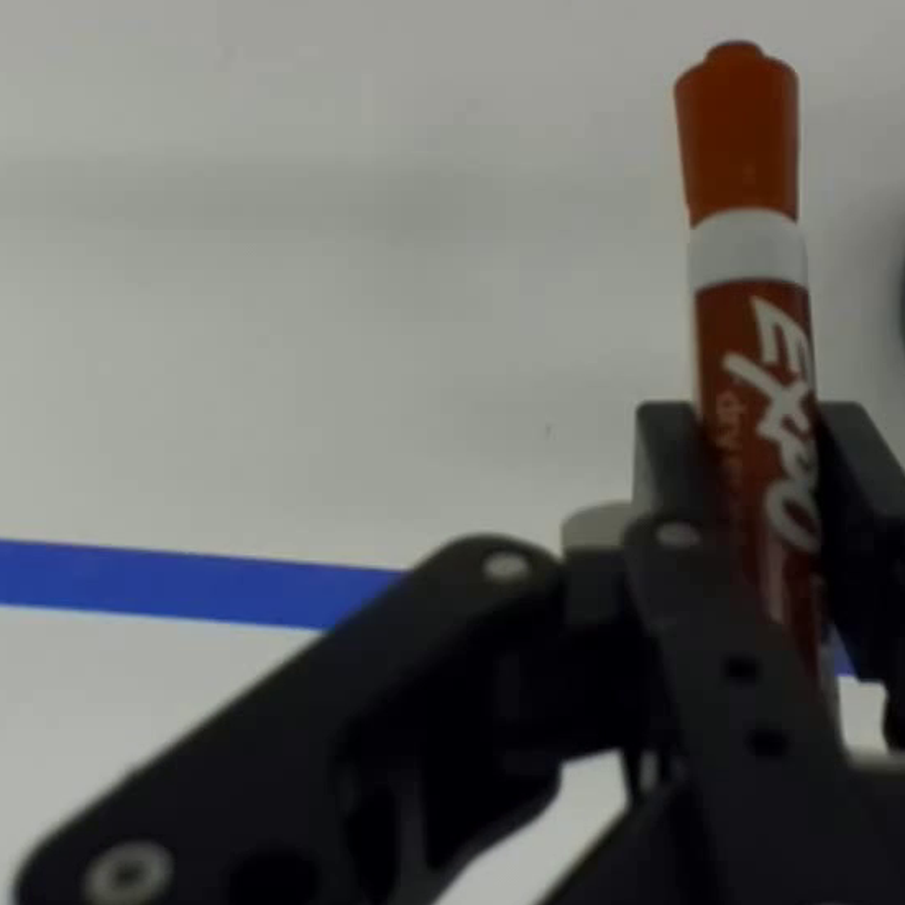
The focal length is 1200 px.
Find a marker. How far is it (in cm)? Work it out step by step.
Pixel: (735, 96)
Edges: (695, 371), (811, 363)
Span in pixels = sqrt((811 - 695)^2 + (371 - 363)^2) = 116 px
Real span ≈ 1.6 cm
Depth = focal length * real span / span in pixels = 1200 * 1.6 / 116 = 16.6 cm
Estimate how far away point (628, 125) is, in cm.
29.4
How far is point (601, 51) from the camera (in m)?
0.287
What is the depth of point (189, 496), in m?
0.342
